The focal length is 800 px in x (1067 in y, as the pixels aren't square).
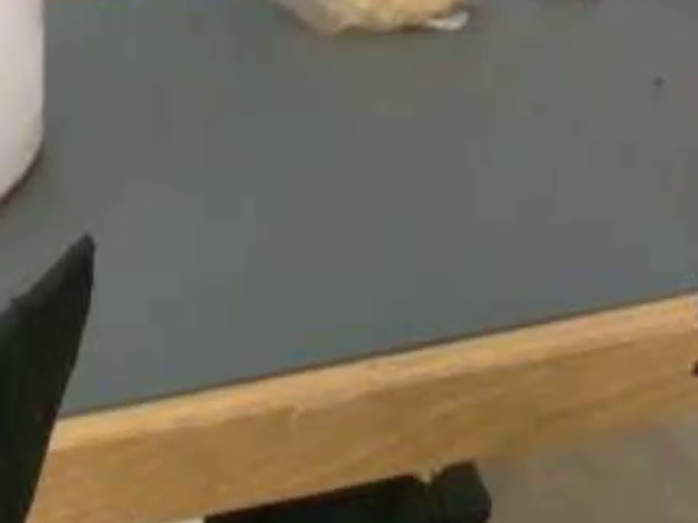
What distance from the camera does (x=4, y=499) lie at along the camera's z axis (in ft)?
0.33

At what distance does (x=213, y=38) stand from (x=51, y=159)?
0.471 feet

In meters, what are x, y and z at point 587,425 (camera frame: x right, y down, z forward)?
(0.065, 0.034, 0.218)

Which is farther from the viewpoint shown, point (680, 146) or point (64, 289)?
point (680, 146)

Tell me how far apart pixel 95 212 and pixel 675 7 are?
33.8 centimetres

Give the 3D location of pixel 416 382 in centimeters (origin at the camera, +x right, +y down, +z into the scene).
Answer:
(1.7, 2.3, 20.1)

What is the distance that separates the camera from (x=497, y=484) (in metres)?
1.39

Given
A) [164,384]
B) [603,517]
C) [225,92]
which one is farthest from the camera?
[603,517]

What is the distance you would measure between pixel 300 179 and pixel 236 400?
10.2cm

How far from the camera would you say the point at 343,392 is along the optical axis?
0.20 m

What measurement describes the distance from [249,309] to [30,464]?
0.12 m

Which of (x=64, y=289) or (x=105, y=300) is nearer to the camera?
(x=64, y=289)

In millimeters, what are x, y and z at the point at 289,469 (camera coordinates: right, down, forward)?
(-15, 40, 201)

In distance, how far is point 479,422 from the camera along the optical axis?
209 mm

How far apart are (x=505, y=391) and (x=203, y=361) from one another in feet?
0.26

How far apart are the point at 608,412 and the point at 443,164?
0.328ft

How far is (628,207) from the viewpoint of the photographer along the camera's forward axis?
26.3cm

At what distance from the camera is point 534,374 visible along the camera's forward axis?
20.9 cm

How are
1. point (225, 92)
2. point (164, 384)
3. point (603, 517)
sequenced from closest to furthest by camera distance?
point (164, 384), point (225, 92), point (603, 517)

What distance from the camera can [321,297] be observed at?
226 millimetres

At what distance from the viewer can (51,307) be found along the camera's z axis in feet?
0.36

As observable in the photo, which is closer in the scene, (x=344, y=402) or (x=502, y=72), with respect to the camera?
(x=344, y=402)

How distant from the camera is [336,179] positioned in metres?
0.28
